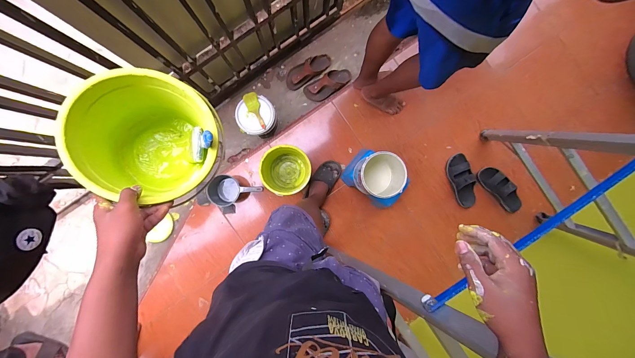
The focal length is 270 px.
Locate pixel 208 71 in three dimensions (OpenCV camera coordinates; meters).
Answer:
(-0.489, -0.483, 1.218)

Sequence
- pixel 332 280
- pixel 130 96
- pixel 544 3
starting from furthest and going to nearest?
pixel 544 3, pixel 130 96, pixel 332 280

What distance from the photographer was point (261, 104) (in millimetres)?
1308

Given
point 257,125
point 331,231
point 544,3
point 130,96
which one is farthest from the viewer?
point 544,3

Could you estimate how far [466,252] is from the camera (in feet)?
1.16

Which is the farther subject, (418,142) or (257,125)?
(418,142)

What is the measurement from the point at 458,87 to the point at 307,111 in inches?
34.81

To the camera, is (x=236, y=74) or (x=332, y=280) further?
(x=236, y=74)

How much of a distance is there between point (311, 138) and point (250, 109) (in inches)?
13.62

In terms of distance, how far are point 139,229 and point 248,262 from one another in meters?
0.19

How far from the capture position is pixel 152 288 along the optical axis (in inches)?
57.51

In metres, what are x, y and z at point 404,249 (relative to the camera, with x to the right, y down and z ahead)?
(0.493, 0.398, 1.537)

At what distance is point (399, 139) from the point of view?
5.010 feet

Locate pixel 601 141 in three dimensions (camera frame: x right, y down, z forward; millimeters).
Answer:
(857, -112, 818)

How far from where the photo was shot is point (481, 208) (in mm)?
1484

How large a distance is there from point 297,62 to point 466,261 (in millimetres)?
1470

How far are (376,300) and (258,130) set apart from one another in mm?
959

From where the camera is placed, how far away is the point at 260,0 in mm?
1067

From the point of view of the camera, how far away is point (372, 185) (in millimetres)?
1354

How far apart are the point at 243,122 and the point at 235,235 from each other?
607 mm

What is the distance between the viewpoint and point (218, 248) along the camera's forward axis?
4.850ft

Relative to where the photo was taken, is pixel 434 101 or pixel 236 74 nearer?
pixel 236 74

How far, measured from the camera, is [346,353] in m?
0.27
